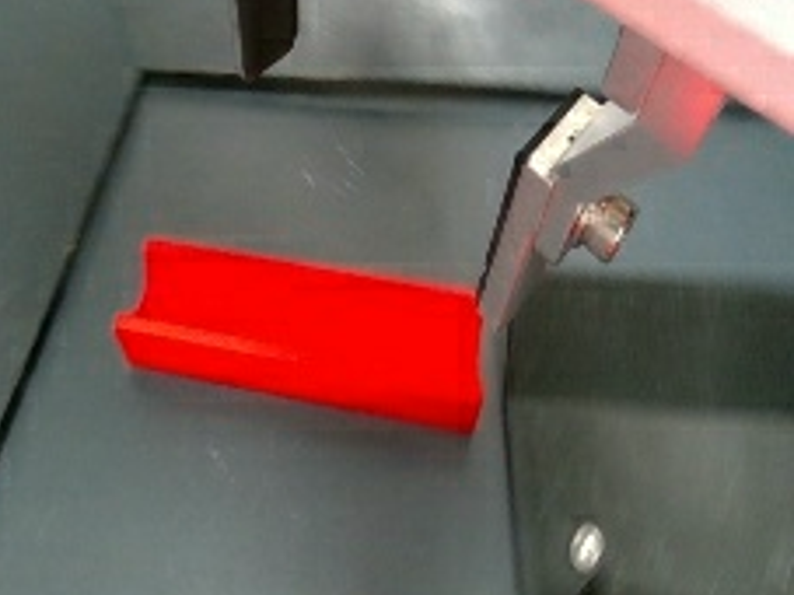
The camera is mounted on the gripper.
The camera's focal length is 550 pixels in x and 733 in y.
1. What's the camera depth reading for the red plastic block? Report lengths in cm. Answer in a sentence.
Seen from the camera, the red plastic block lies at a depth of 22.5 cm.
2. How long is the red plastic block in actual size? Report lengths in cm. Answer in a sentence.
Lengthwise, the red plastic block comes in at around 14.8 cm.
